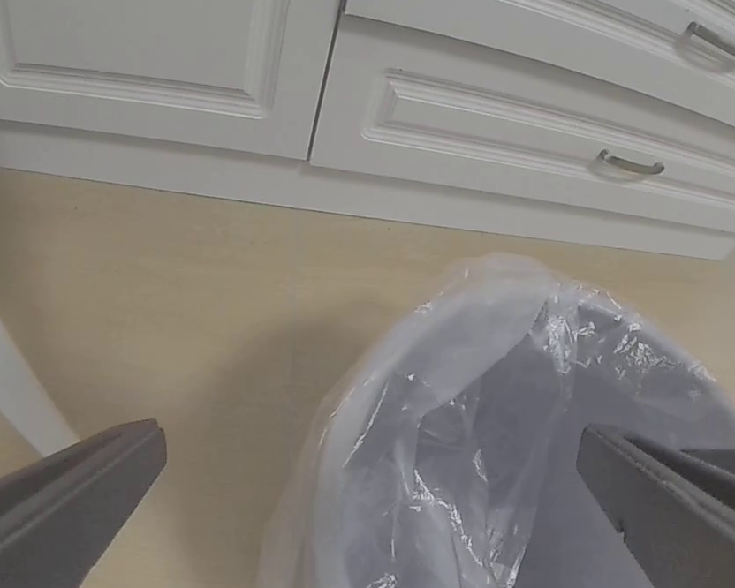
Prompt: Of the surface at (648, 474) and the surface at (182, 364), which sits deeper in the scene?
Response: The surface at (182, 364)

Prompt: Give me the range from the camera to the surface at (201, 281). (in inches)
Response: 18.4 inches

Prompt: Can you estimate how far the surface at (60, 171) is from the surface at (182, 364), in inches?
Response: 12.0 inches

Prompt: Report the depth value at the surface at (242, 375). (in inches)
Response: 16.5 inches

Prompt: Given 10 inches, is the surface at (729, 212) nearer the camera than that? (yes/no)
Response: No

